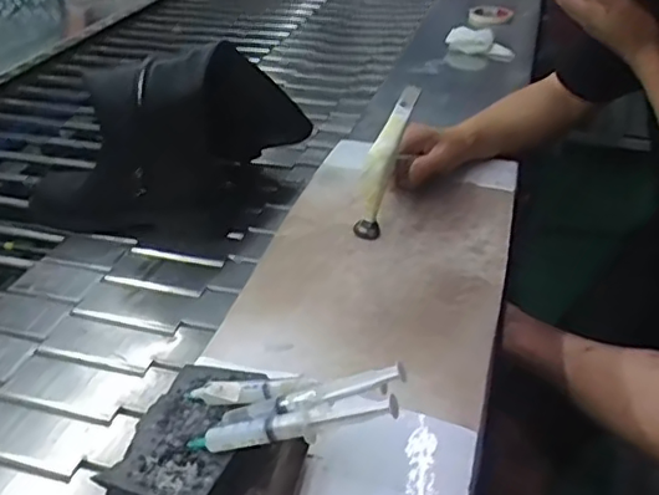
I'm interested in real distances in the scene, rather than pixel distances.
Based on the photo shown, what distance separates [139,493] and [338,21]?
1.492 meters

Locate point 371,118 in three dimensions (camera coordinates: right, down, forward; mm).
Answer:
(65, -201, 1100)

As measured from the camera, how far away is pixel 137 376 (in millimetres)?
691

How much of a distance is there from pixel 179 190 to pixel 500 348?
46.2 centimetres

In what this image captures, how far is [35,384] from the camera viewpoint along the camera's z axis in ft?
2.251

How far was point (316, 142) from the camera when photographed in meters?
1.245

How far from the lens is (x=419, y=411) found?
57.9 centimetres

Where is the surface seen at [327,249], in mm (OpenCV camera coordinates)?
(-2, 2, 750)

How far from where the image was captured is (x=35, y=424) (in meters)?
0.642

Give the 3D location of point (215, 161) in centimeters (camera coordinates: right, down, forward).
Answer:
(-15.8, -12.0, 98.1)

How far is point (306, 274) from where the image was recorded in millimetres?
717

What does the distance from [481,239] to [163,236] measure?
393mm

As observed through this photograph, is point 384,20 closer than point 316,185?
No

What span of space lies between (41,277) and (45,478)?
30.0 cm

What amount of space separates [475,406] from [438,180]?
362mm

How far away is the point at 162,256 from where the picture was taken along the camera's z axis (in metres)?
0.874

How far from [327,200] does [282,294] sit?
201 mm

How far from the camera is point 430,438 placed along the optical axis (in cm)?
55.0

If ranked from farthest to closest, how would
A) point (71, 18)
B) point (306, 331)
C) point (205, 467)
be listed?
point (71, 18) > point (306, 331) > point (205, 467)

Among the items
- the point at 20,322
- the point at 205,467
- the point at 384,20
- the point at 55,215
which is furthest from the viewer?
the point at 384,20

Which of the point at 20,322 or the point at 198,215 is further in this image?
the point at 198,215

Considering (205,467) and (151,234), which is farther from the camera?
(151,234)

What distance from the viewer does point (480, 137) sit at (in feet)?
3.438
